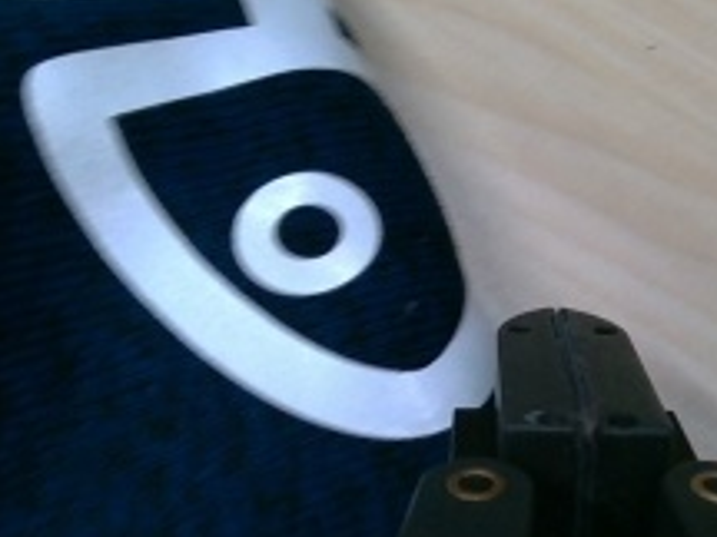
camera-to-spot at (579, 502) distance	2.9 inches
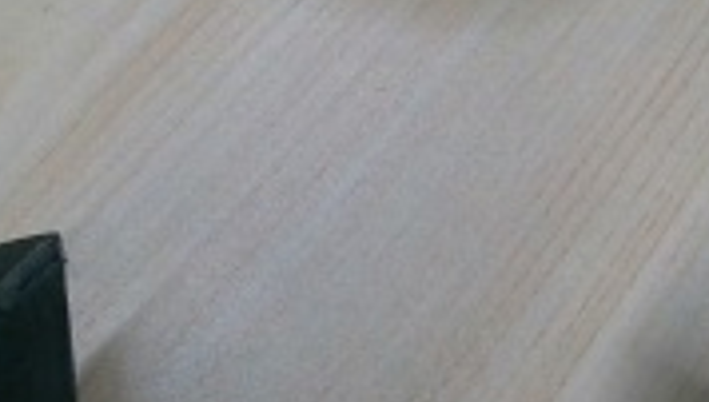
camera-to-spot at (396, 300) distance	4.4 inches
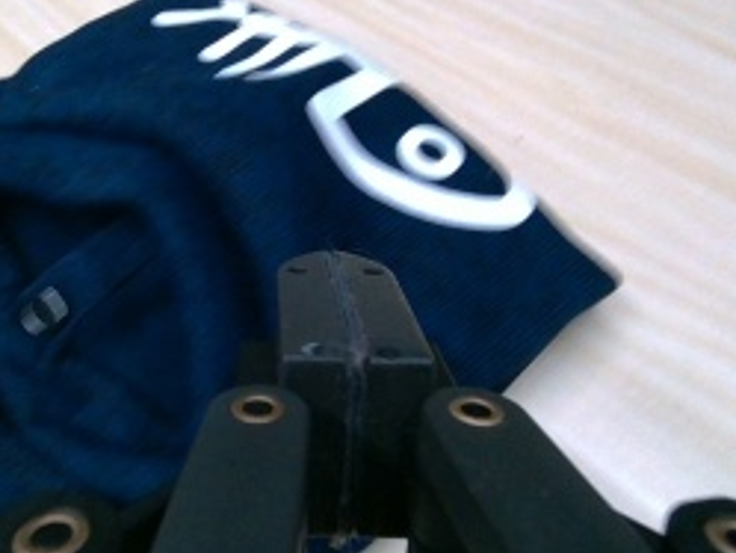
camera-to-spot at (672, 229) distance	9.0 inches
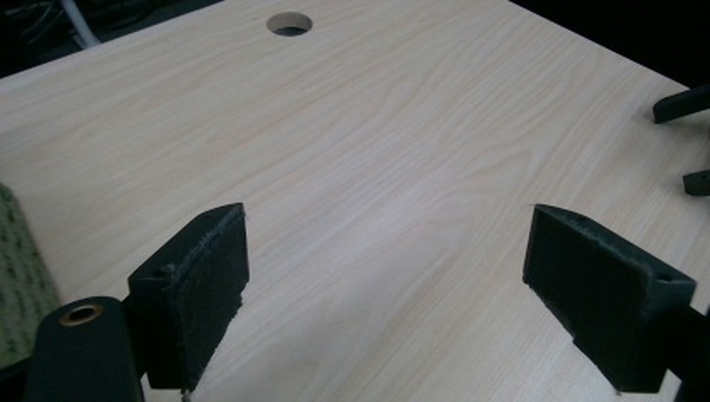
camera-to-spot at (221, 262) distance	3.1 inches
